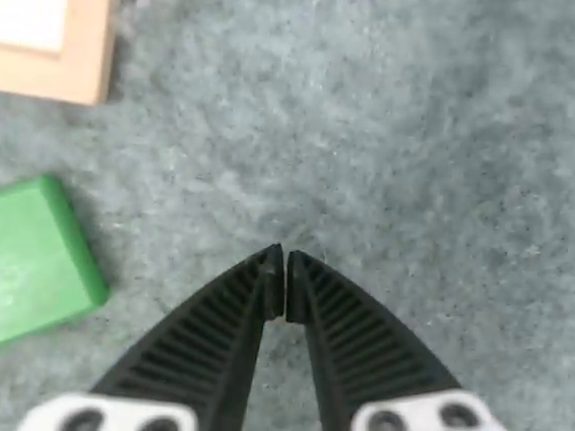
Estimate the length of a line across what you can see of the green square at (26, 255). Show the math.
True size ≈ 3.4 cm
Edge pixels: (3, 189), (50, 325)
Size in pixels = sqrt((50 - 3)^2 + (325 - 189)^2) = 144 px
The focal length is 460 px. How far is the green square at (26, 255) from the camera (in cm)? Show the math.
Distance from the camera = focal length * true size / size in pixels = 460 * 3.4 / 144 = 10.9 cm
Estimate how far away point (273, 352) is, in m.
0.129
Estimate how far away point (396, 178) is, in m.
0.131
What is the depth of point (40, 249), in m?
0.109
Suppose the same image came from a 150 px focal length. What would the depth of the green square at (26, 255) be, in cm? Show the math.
Distance from the camera = focal length * true size / size in pixels = 150 * 3.4 / 144 = 3.5 cm
